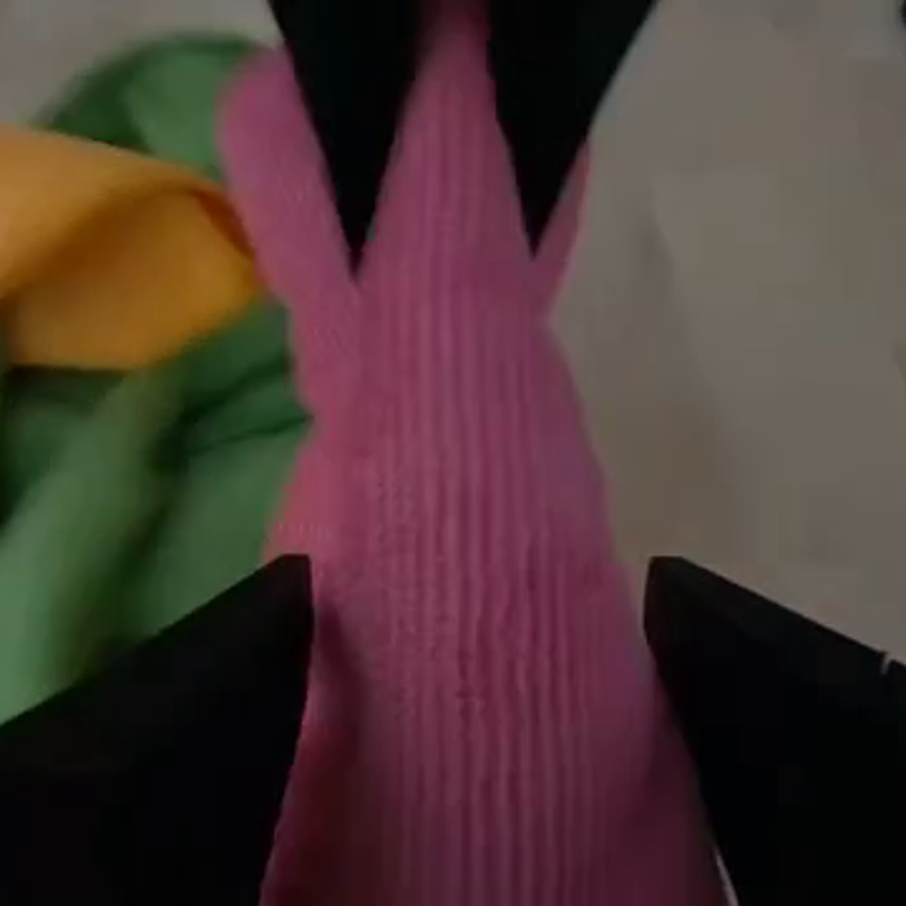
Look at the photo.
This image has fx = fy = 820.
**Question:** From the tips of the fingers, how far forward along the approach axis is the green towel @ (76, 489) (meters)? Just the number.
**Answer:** 0.059

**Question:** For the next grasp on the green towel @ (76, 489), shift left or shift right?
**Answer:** left

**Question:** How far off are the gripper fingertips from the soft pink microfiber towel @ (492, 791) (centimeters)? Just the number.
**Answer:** 3.0

